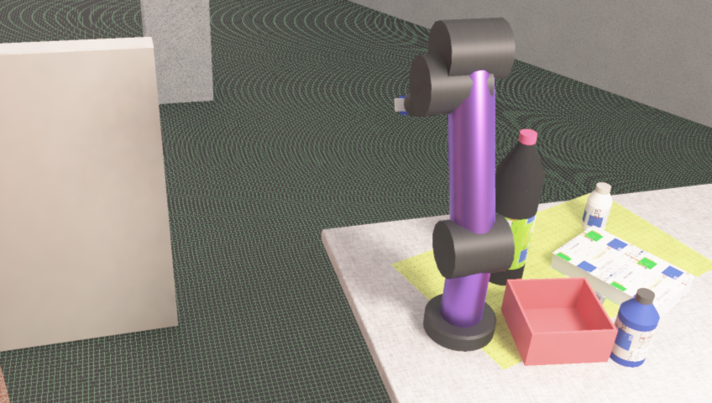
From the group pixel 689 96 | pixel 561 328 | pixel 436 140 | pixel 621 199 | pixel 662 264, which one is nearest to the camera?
pixel 561 328

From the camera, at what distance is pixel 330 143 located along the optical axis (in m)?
3.504

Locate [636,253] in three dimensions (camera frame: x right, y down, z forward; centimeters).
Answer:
(56.6, 10.4, 153.2)

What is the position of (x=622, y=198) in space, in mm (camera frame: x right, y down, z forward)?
(626, -7, 1779)

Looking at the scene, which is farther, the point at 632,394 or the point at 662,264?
the point at 662,264

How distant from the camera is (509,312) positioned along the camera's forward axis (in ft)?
4.476

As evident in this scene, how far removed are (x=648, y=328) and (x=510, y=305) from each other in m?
0.234

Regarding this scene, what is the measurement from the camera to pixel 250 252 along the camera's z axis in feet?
9.058

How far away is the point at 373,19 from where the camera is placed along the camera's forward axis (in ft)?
16.350

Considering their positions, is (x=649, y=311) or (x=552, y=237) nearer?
(x=649, y=311)

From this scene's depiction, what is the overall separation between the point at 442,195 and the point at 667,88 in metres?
1.605

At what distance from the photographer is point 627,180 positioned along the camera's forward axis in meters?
3.371

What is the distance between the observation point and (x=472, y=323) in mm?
1311

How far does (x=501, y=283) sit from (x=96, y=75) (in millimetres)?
1136

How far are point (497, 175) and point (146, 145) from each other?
1.063 metres

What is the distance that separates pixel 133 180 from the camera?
2.090 m

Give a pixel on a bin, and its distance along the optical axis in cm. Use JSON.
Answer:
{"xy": [557, 315], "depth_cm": 140.3}

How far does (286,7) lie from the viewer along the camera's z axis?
5094mm
